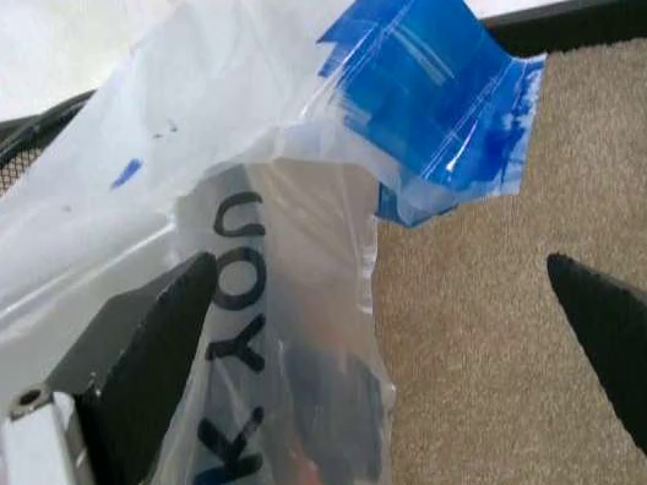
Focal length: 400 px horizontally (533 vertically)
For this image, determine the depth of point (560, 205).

39.4cm

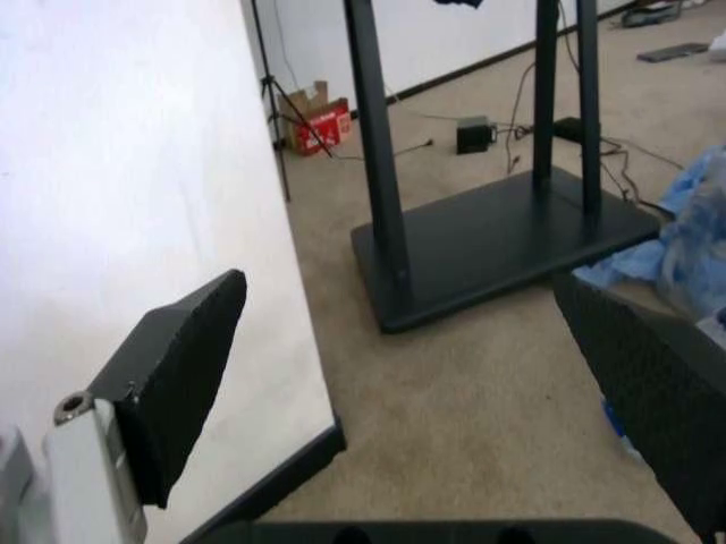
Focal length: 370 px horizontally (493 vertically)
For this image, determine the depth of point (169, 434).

7.8cm

